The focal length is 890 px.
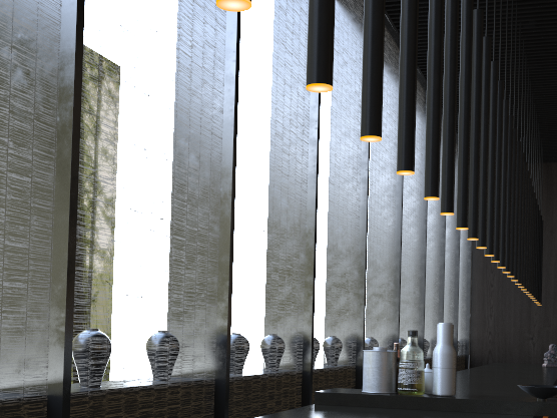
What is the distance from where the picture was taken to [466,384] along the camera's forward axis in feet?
21.1

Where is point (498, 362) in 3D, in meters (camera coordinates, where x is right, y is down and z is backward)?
(3.58, 2.48, -14.15)

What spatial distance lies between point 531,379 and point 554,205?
7.18 meters

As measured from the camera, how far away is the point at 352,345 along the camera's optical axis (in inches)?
283

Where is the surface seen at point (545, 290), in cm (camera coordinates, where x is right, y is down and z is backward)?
(430, 130, -1409)

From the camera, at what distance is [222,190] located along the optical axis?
4.63 metres

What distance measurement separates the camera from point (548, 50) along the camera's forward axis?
29.5ft

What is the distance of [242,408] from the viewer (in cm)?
488

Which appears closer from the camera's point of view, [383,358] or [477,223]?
[383,358]

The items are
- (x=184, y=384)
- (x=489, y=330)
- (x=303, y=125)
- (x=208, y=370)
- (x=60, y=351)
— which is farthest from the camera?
(x=489, y=330)

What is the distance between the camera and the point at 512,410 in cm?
385

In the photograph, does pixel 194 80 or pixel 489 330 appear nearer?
pixel 194 80

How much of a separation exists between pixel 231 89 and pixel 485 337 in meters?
10.6

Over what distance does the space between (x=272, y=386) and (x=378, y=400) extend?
139 centimetres

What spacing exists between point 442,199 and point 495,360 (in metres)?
10.9

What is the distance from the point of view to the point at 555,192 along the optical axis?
14268mm

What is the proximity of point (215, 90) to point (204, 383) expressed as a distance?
151 cm

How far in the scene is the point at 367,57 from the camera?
251 cm

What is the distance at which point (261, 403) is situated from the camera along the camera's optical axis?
514 cm

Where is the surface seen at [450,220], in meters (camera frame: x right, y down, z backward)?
(2.45, 0.16, -12.61)

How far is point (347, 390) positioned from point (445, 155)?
49.6 inches

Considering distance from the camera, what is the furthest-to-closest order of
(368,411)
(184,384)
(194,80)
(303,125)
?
(303,125) → (194,80) → (184,384) → (368,411)
